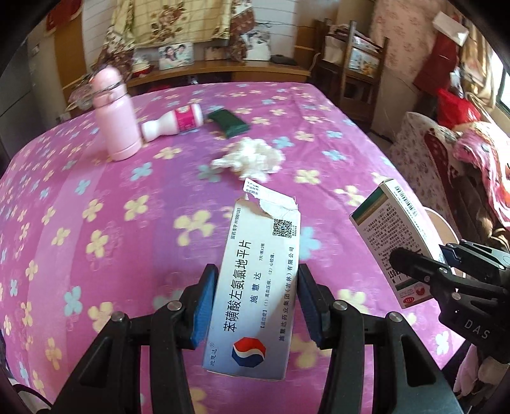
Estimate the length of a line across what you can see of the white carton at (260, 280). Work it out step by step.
Physical size ≈ 4.3 cm
Edges: (219, 273), (295, 287)
Size in the image = √((295 − 219)² + (287 − 273)²) = 77 px
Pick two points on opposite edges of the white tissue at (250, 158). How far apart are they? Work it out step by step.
Physical size ≈ 7.4 cm
Edges: (229, 149), (277, 171)
Size in the image = √((277 − 229)² + (171 − 149)²) = 53 px
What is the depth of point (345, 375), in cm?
3.9
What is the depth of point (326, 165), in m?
0.297
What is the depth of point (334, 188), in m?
0.265
